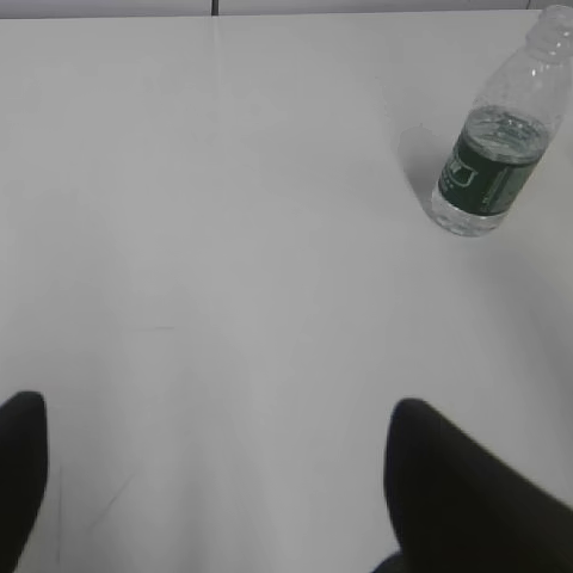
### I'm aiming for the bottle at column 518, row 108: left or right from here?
right

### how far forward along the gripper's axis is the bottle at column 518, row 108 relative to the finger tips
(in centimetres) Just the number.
30.2

